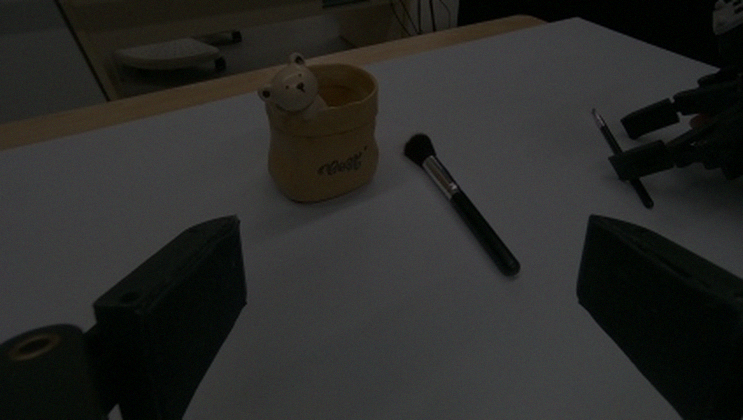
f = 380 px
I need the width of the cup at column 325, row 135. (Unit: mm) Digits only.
72
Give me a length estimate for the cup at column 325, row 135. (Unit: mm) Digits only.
101
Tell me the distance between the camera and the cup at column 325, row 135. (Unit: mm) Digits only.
249
